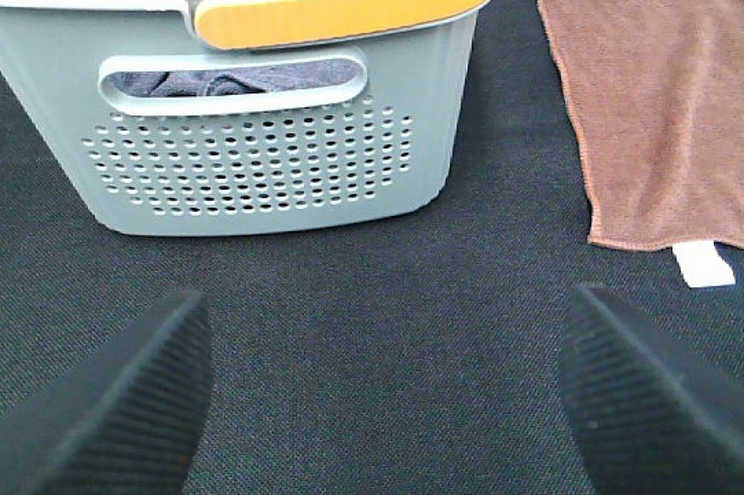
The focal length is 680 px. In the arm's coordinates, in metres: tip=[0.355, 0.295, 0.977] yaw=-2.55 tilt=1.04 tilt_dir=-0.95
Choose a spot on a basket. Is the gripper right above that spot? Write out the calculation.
Basket: pixel (278, 147)
Where the gripper would land: below the picture
Gap right in the picture ≈ -0.057 m
Gap up in the picture ≈ 0.168 m
Picture right, in the arm's axes = (cos(yaw), sin(yaw)) = (cos(-2.55), sin(-2.55)) = (-0.830, -0.558)
Picture up, in the arm's axes = (-sin(yaw), cos(yaw)) = (0.558, -0.830)
Move = gap right · picture right + gap up · picture up = -0.057 · (-0.830, -0.558) + 0.168 · (0.558, -0.830) = (0.141, -0.108) m
Goal = tip + move = (0.355, 0.295) + (0.141, -0.108) = (0.496, 0.187) m
Distance to move = √(0.141² + (-0.108)²) = 0.178 m
Lined up (within 0.02 m)? 0.178 ≥ 0.02, so no
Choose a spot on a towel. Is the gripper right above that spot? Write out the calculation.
Towel: pixel (703, 92)
Where the gripper would land: below the picture
Gap right in the picture ≈ 0.224 m
Gap up in the picture ≈ 0.290 m
Picture right, in the arm's axes = (cos(yaw), sin(yaw)) = (cos(-2.55), sin(-2.55)) = (-0.830, -0.558)
Picture up, in the arm's axes = (-sin(yaw), cos(yaw)) = (0.558, -0.830)
Move = gap right · picture right + gap up · picture up = 0.224 · (-0.830, -0.558) + 0.290 · (0.558, -0.830) = (-0.024, -0.366) m
Goal = tip + move = (0.355, 0.295) + (-0.024, -0.366) = (0.331, -0.071) m
Distance to move = √((-0.024)² + (-0.366)²) = 0.367 m
Lined up (within 0.02 m)? 0.367 ≥ 0.02, so no
